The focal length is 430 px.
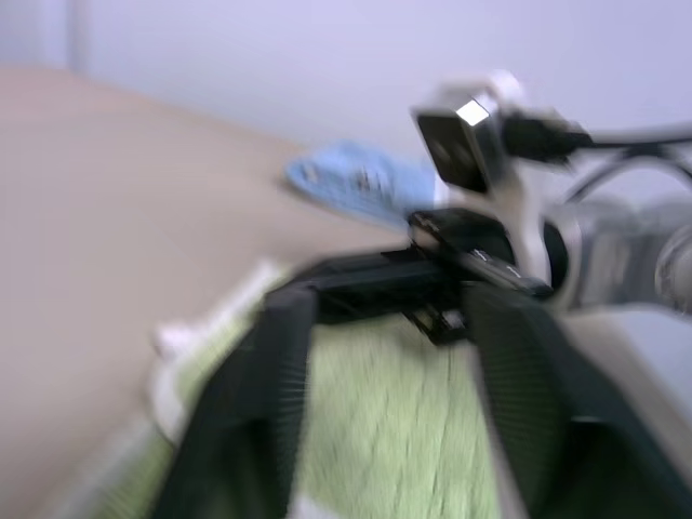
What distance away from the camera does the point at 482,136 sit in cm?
15.7

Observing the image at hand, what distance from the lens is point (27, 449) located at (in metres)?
0.133

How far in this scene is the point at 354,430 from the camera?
0.173 metres

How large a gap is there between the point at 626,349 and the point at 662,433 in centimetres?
8.8

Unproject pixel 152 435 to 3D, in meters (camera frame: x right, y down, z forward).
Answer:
(-0.068, 0.061, 0.148)

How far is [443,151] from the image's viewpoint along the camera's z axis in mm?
179

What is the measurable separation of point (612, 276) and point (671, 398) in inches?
4.96

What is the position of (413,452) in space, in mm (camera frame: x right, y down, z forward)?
(27, 77, 172)

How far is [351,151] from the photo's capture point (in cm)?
41.5

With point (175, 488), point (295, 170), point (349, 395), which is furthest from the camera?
point (295, 170)

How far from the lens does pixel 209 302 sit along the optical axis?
22.3cm

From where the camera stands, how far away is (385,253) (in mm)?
198

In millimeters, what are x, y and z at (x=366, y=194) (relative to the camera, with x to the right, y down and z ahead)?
(17, -58, 366)

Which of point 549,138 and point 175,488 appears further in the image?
point 549,138

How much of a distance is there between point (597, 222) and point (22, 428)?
0.246 metres

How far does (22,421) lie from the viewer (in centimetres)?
14.0

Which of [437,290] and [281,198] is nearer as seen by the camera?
[437,290]

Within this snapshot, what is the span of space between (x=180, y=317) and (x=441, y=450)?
134 millimetres

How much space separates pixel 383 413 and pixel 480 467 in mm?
45

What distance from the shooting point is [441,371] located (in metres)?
0.225

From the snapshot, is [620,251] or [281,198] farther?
[281,198]

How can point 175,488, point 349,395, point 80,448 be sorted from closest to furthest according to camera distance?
1. point 175,488
2. point 80,448
3. point 349,395
